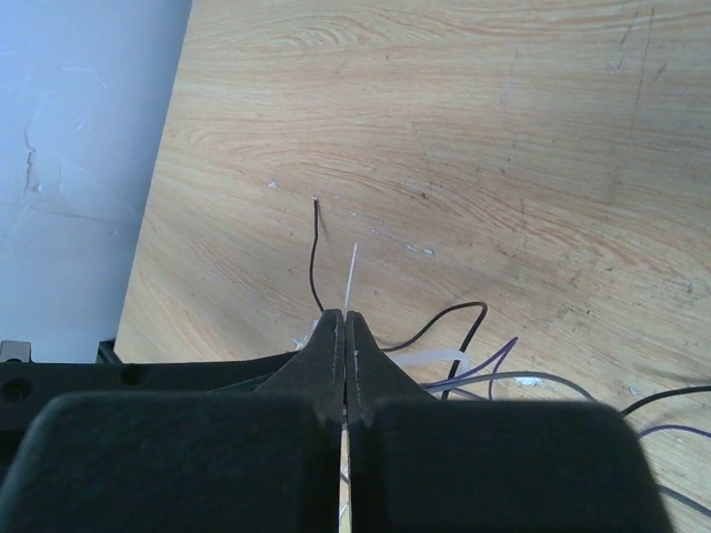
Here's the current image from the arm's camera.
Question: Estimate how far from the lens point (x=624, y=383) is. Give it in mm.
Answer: 224 mm

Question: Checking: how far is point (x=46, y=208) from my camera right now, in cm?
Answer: 60.5 cm

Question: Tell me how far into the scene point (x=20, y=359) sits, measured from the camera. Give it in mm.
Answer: 150 mm

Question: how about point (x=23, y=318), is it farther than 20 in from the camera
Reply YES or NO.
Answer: YES

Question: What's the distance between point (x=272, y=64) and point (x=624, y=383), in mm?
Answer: 425 mm

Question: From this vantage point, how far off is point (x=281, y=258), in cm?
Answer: 41.8 cm

